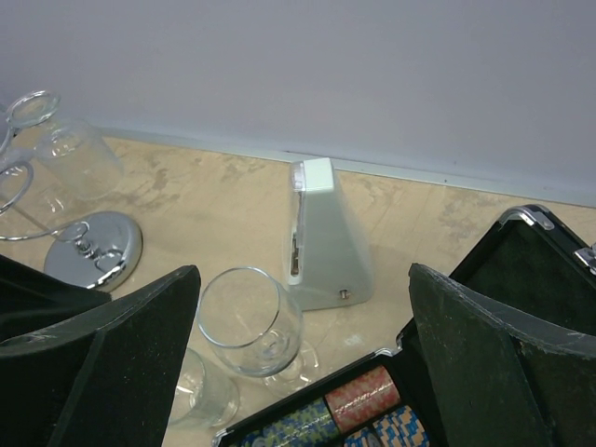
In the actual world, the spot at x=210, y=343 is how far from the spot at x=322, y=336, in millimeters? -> They're about 202 millimeters apart.
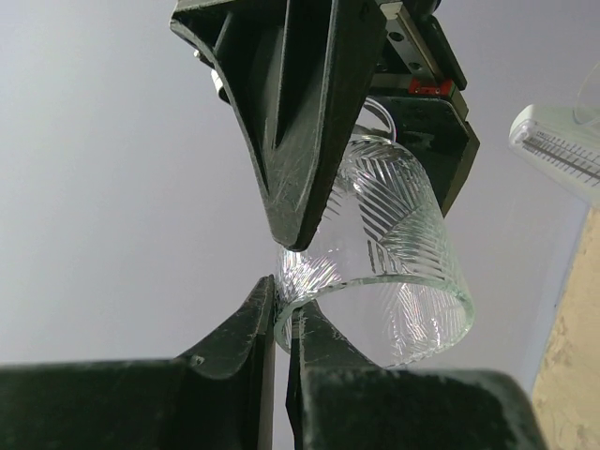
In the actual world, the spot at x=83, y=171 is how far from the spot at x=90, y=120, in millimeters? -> They're about 86 millimeters apart.
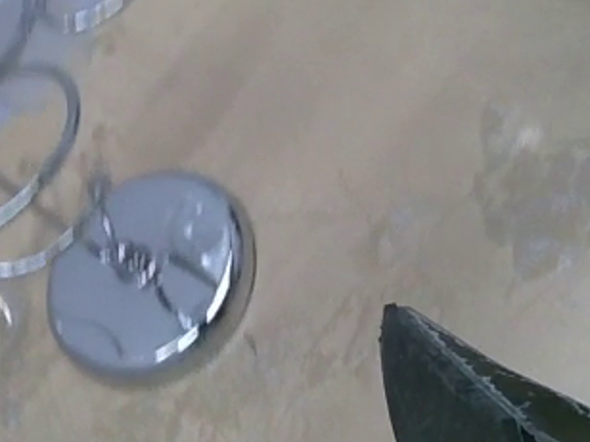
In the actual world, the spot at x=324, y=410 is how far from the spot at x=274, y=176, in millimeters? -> They're about 159 millimeters apart.
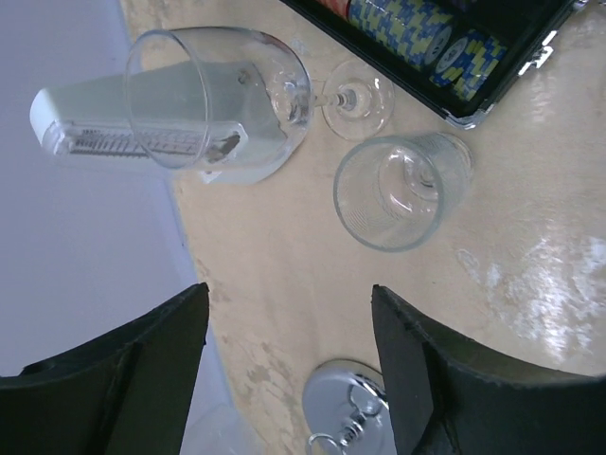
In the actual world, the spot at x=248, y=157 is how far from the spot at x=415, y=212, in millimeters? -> They're about 179 millimeters apart.
